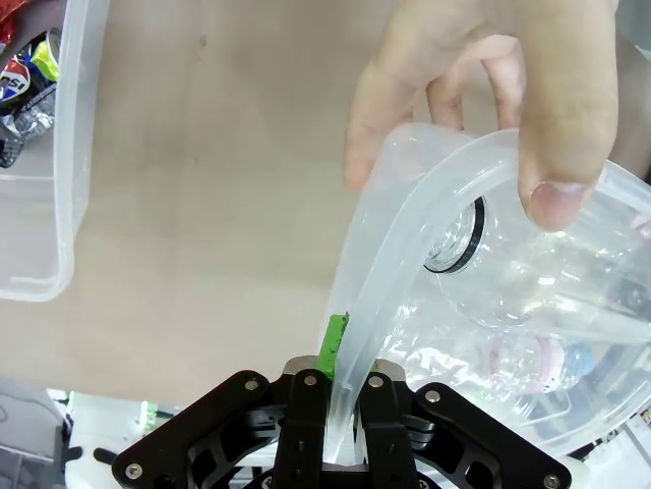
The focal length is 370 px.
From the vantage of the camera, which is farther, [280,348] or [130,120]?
[280,348]

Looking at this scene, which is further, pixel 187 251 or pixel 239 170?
pixel 187 251

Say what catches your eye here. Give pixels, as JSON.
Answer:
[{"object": "bottle", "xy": [509, 286]}]

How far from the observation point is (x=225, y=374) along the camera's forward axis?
414mm

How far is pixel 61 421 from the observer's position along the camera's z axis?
5.370 ft

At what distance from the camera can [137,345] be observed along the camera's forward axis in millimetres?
365

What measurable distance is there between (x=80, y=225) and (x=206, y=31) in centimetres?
19.9

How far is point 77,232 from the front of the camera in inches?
11.15

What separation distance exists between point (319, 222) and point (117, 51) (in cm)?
22.5

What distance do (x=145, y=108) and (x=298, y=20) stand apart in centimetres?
13.2

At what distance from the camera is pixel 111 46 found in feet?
0.695

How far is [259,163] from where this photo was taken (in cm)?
28.9

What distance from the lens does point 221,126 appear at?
26.6 cm

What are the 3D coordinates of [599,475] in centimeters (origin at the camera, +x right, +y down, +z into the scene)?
(133.4, 109.5, 117.8)

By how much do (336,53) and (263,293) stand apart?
0.230 meters

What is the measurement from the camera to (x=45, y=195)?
25.6 cm

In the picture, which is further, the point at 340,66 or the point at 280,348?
the point at 280,348

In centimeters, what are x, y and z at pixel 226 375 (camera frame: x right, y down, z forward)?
(-11.9, 15.1, 41.6)
